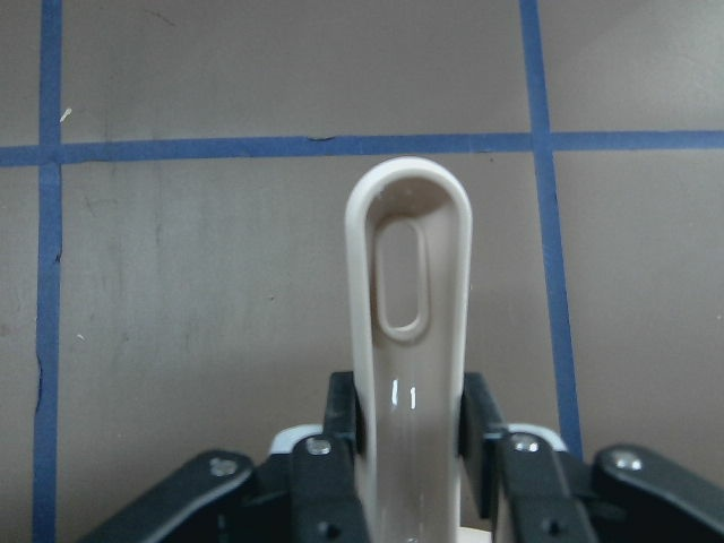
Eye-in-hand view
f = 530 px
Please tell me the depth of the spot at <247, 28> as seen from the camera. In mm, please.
Roughly 265 mm.
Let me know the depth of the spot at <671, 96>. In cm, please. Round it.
About 27 cm.
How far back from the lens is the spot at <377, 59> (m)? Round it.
It's about 0.27 m away.
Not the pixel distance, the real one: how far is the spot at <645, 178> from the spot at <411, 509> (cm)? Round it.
Somewhere around 20 cm.
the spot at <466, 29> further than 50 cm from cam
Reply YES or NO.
NO.
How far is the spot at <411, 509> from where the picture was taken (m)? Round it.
0.17 m or so.
